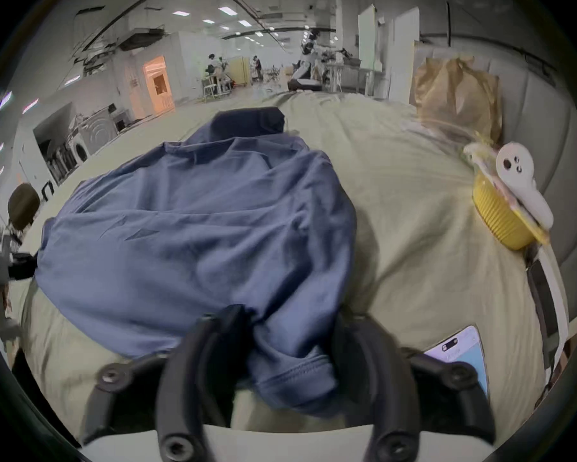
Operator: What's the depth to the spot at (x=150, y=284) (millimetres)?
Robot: 153 mm
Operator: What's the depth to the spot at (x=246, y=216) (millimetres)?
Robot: 195 mm
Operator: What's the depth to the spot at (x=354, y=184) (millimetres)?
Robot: 185 mm
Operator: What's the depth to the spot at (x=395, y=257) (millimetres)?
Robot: 126 mm
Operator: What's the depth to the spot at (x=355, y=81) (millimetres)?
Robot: 3553 mm
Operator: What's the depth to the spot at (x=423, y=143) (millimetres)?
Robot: 276 mm
